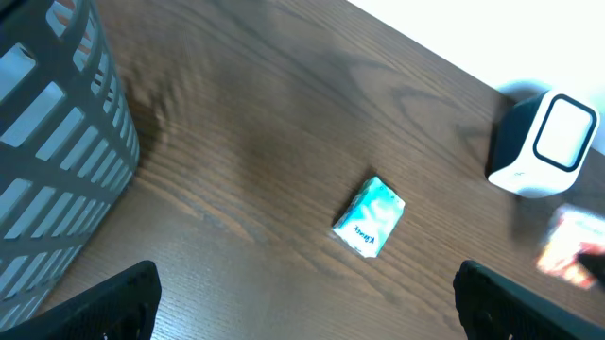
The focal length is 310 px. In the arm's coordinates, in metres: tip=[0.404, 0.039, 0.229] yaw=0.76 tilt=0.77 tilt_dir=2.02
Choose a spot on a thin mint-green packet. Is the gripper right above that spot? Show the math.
Thin mint-green packet: at (364, 227)
Where the gripper would land: (236, 261)
Gap right in the picture ≈ 0.129 m
Gap up in the picture ≈ 0.037 m
Picture right, in the arm's axes = (cos(yaw), sin(yaw)) = (cos(0.76), sin(0.76)) = (0.725, 0.689)
Picture up, in the arm's axes = (-sin(yaw), cos(yaw)) = (-0.689, 0.725)
Move = gap right × picture right + gap up × picture up = 0.129 × (0.725, 0.689) + 0.037 × (-0.689, 0.725) = (0.068, 0.116) m
Target = tip + move = (0.404, 0.039) + (0.068, 0.116) = (0.472, 0.155) m
Distance to move = √(0.068² + 0.116²) = 0.134 m
Lined up (within 0.02 m)? 0.134 ≥ 0.02, so no
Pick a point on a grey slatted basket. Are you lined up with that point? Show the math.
Grey slatted basket: at (68, 133)
Where the gripper would land: (236, 261)
Gap right in the picture ≈ -0.116 m
Gap up in the picture ≈ 0.076 m
Picture right, in the arm's axes = (cos(yaw), sin(yaw)) = (cos(0.76), sin(0.76)) = (0.725, 0.689)
Picture up, in the arm's axes = (-sin(yaw), cos(yaw)) = (-0.689, 0.725)
Move = gap right × picture right + gap up × picture up = -0.116 × (0.725, 0.689) + 0.076 × (-0.689, 0.725) = (-0.136, -0.025) m
Target = tip + move = (0.404, 0.039) + (-0.136, -0.025) = (0.268, 0.014) m
Distance to move = √((-0.136)² + (-0.025)²) = 0.138 m
Lined up (within 0.02 m)? 0.138 ≥ 0.02, so no
